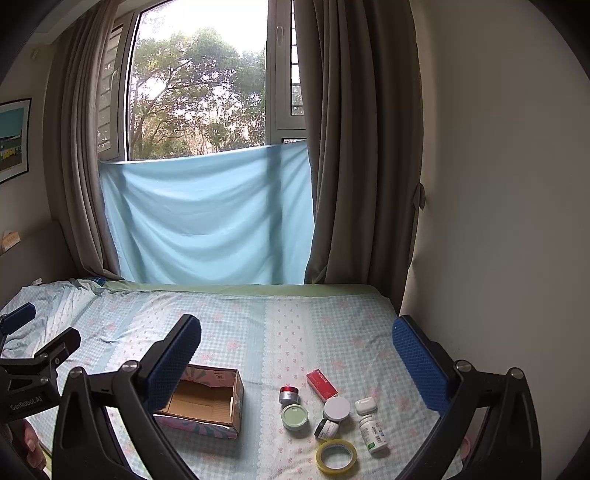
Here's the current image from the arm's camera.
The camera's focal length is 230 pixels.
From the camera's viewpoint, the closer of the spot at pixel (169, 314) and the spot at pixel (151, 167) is the spot at pixel (169, 314).
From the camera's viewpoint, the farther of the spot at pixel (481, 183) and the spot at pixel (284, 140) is the spot at pixel (284, 140).
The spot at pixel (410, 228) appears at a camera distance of 884 millimeters.
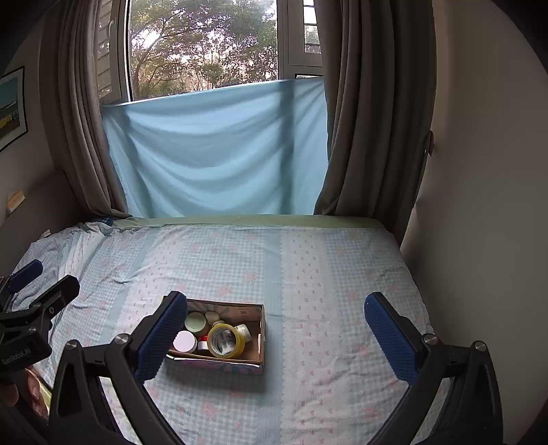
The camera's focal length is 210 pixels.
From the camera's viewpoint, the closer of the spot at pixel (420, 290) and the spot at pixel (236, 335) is the spot at pixel (236, 335).
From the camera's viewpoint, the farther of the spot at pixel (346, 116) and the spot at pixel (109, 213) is the spot at pixel (109, 213).
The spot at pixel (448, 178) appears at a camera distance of 610 millimeters.
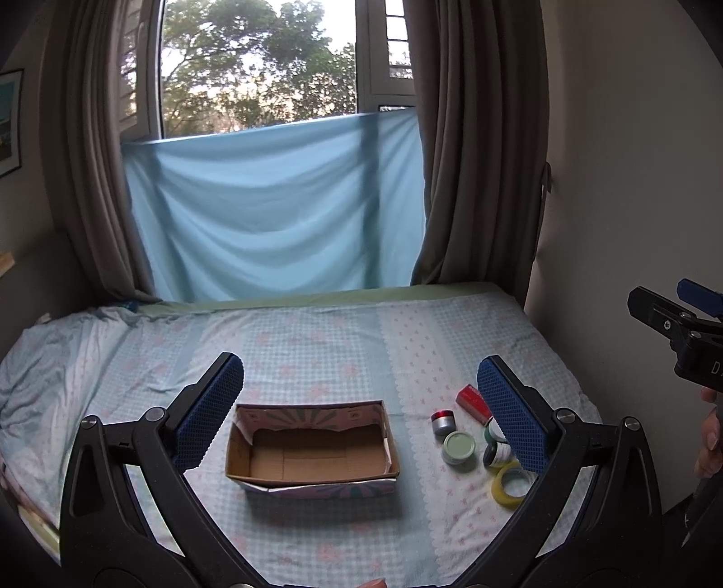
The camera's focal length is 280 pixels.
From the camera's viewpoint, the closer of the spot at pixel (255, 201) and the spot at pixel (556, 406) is the spot at pixel (556, 406).
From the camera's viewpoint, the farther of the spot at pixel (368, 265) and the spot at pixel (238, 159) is the spot at pixel (368, 265).
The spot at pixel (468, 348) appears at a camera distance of 753 millimeters.
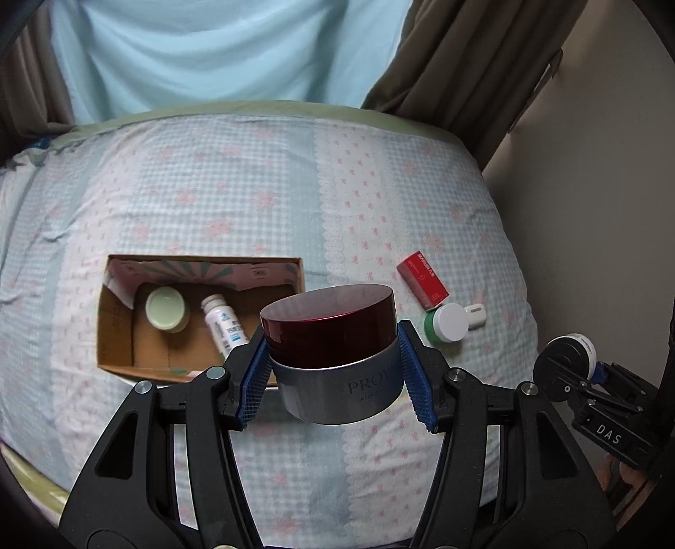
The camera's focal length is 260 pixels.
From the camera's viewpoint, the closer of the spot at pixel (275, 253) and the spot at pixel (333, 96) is the spot at pixel (275, 253).
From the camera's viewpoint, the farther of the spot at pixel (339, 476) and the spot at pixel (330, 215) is the spot at pixel (330, 215).
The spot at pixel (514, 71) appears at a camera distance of 514 millimeters.
